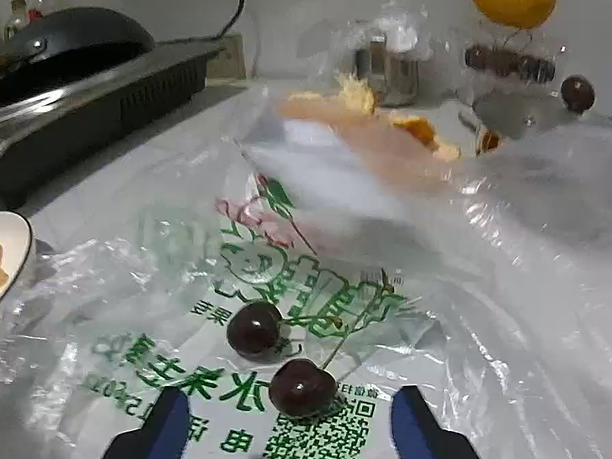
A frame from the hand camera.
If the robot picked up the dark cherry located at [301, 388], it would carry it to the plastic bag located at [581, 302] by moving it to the right in the frame.
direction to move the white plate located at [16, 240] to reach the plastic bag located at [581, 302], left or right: right
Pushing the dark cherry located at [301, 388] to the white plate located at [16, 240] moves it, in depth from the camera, farther
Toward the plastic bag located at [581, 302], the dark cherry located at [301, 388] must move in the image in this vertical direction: up.
